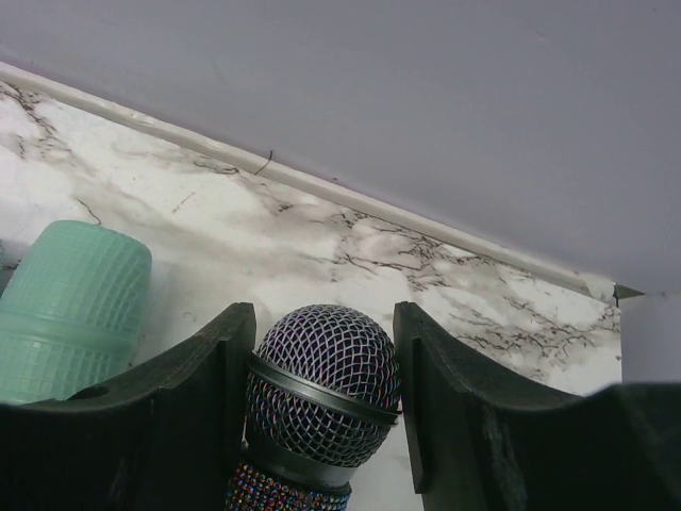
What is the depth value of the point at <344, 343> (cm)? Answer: ~11.6 cm.
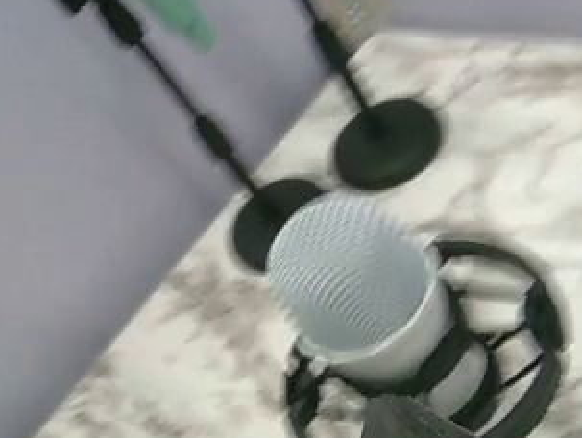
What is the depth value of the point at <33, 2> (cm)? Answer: ~67.9 cm.
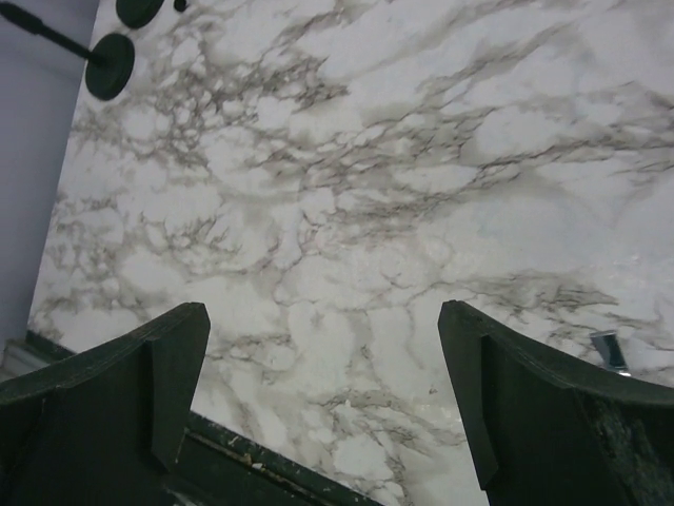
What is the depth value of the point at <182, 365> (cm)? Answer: ~12.4 cm.
